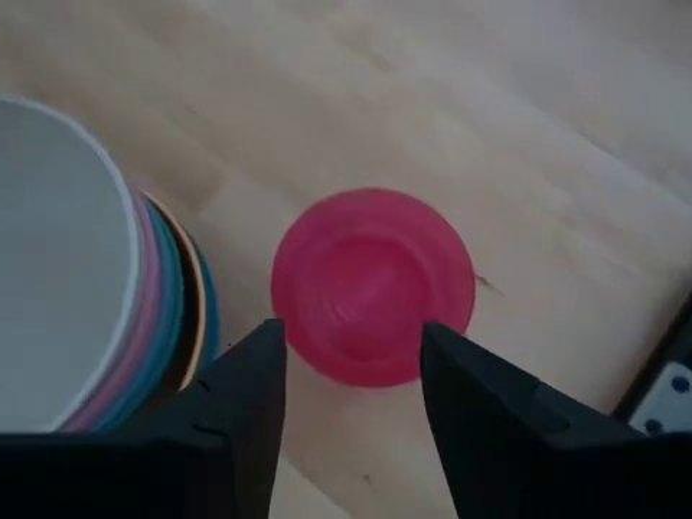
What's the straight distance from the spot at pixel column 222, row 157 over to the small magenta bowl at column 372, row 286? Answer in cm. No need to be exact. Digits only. 14
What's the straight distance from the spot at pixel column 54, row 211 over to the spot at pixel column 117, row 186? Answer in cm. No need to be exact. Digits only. 3
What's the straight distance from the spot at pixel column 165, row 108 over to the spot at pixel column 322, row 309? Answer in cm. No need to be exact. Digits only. 20
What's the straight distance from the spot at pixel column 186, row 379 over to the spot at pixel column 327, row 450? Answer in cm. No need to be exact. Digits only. 12
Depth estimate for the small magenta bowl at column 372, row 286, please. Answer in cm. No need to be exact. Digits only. 32
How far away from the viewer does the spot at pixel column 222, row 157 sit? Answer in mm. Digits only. 339
